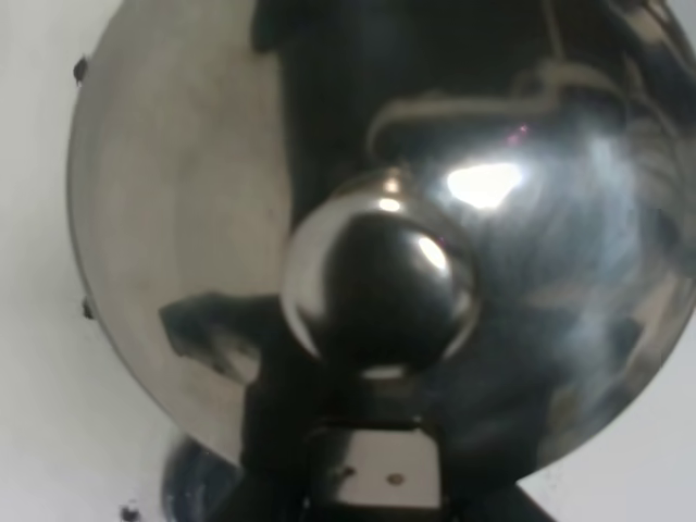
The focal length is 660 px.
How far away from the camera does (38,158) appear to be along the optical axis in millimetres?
248

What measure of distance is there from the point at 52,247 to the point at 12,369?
0.175 feet

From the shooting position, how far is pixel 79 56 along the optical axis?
0.238 meters

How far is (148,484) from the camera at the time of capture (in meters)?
0.256

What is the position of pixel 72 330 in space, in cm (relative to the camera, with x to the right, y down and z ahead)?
(-10.8, 2.5, 25.5)

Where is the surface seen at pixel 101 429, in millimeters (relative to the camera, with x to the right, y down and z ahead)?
(-98, 63, 258)

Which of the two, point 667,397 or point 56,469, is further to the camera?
point 56,469

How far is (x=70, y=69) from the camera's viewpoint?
240 mm

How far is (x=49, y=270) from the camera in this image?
10.00 inches

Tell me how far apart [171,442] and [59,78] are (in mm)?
140

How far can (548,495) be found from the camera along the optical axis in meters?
0.221

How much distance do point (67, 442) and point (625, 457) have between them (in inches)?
8.10

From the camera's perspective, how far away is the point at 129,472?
0.257 metres

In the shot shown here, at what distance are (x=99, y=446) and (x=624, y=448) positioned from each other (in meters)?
0.192

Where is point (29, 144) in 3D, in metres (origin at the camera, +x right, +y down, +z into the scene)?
(-0.121, -0.045, 0.248)

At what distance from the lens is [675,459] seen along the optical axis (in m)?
0.211

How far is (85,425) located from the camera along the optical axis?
0.851ft

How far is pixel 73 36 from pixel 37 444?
0.517 feet
